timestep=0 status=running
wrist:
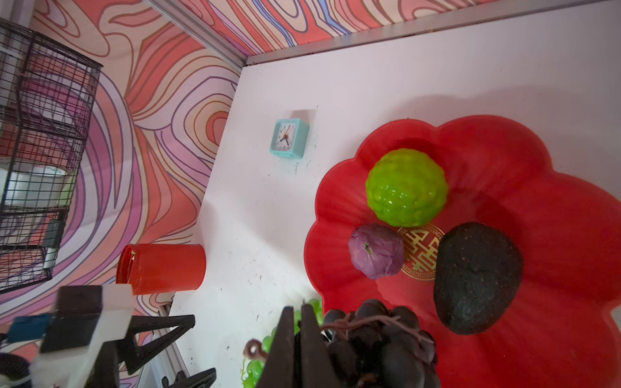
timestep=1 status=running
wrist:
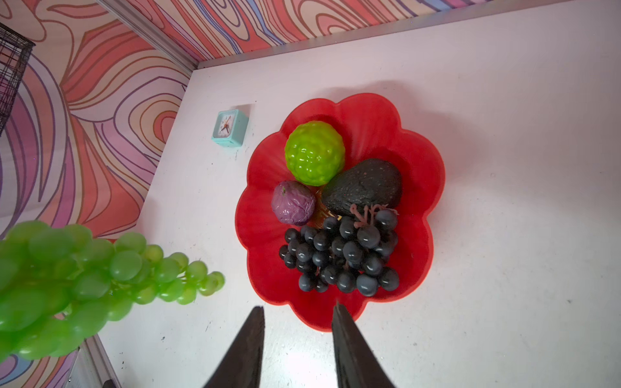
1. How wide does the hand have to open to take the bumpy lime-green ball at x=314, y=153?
Around 72 mm.
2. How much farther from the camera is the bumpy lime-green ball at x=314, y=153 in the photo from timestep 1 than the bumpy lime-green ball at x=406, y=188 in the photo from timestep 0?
49 mm.
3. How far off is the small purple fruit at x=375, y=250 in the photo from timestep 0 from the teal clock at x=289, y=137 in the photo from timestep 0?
Around 241 mm.
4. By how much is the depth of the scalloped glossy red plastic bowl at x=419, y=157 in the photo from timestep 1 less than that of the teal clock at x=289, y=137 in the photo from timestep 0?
172 mm.
